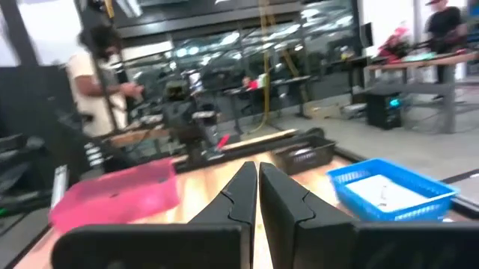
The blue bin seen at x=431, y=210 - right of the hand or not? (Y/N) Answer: Y
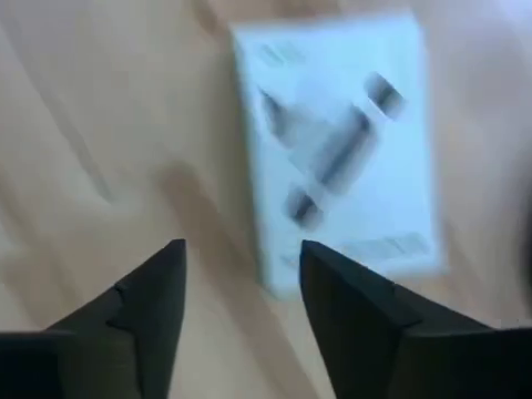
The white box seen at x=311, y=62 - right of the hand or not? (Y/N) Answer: Y
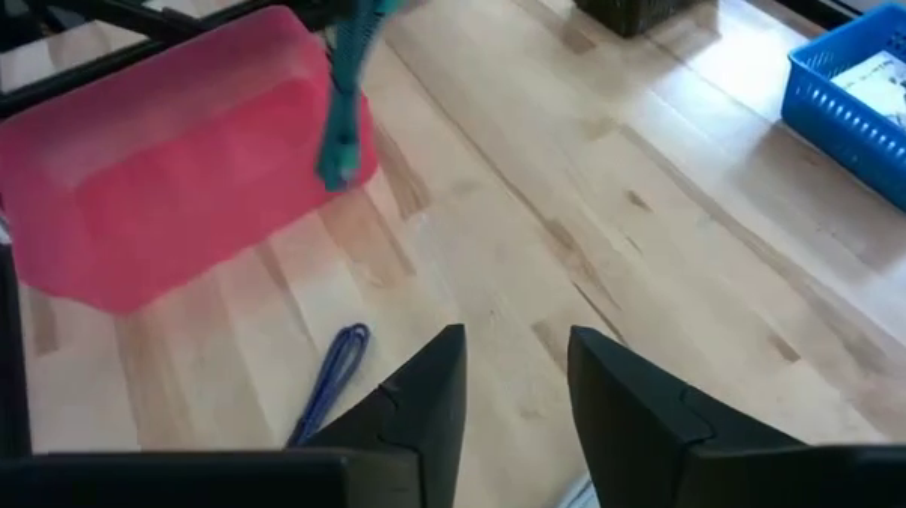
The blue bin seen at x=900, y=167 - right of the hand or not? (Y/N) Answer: Y
